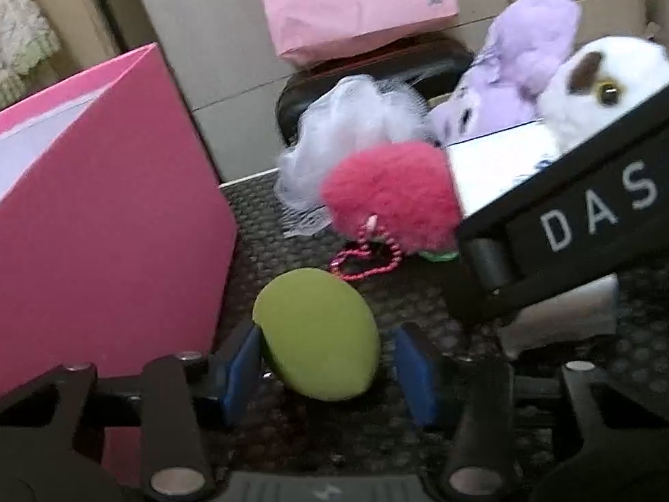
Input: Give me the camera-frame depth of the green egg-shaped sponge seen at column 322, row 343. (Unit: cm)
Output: Around 14.4 centimetres.
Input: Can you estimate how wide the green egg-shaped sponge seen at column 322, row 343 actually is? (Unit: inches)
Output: Around 1.3 inches.
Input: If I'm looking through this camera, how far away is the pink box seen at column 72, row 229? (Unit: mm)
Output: Around 132 millimetres.
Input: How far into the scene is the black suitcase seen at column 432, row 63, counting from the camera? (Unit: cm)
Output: Around 78.4 centimetres.
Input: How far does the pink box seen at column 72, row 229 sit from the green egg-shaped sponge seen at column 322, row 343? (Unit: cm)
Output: Around 7.9 centimetres.
